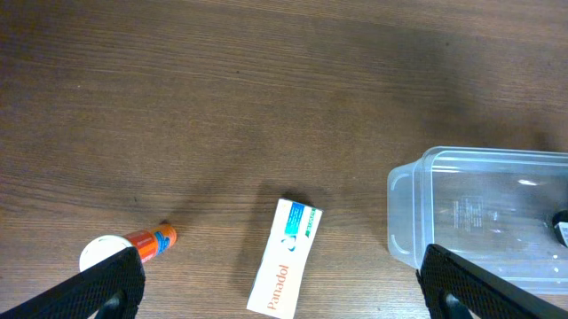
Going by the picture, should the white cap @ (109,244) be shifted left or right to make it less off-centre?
right
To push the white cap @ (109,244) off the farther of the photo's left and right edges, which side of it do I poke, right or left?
left
